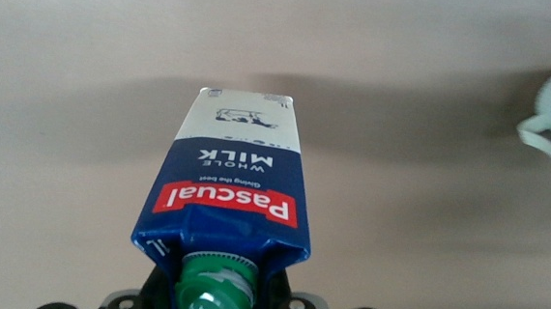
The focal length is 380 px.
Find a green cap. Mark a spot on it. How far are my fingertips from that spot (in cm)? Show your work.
Where the fingertips would meet: pixel (221, 288), depth ≈ 16.4 cm
Green cap: pixel (216, 305), depth ≈ 12.9 cm
Forward = object depth − fingertip depth = 12.9 − 16.4 = -3.5 cm
Right of the fingertips ≈ 0.0 cm
Down from the fingertips ≈ -0.7 cm
Straight-line distance = √(forward² + right² + down²) = √((-3.5)² + 0.0² + (-0.7)²) = 3.6 cm
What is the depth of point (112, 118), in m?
0.44
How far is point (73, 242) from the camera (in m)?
0.51
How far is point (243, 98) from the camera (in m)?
0.25
